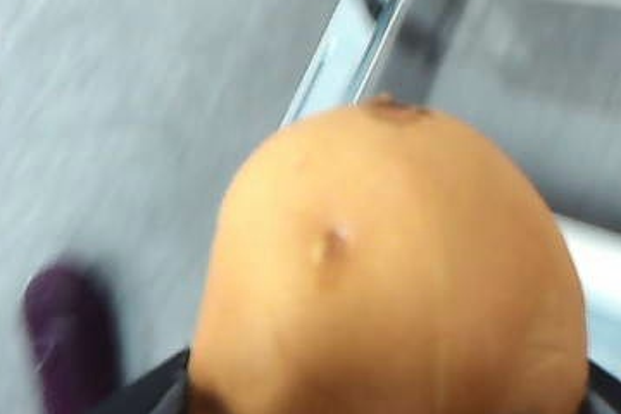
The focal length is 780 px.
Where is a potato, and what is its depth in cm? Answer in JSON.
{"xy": [387, 366], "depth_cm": 9.1}
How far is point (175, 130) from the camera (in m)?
0.471
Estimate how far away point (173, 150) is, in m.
0.467
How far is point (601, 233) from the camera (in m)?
0.318
